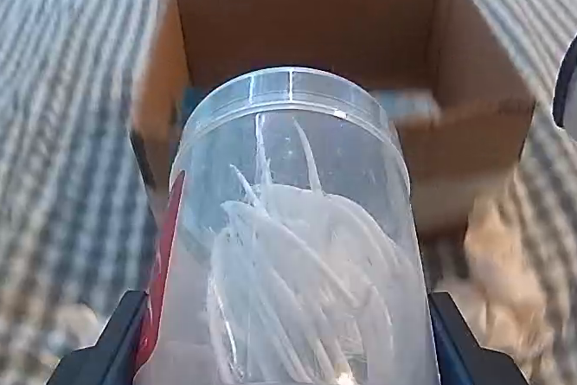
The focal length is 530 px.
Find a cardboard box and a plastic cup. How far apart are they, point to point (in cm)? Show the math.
Cardboard box: at (375, 25), depth ≈ 42.4 cm
Plastic cup: at (289, 349), depth ≈ 8.0 cm
Gap in the image plane ≈ 16.2 cm
Depth gap = 42.4 - 8.0 = 34.4 cm
Total distance = sqrt(gap in the image plane^2 + depth gap^2) = sqrt(16.2^2 + 34.4^2) = 38.0 cm
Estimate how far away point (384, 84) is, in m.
0.454
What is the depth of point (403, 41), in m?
0.436
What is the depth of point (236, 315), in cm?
8.5
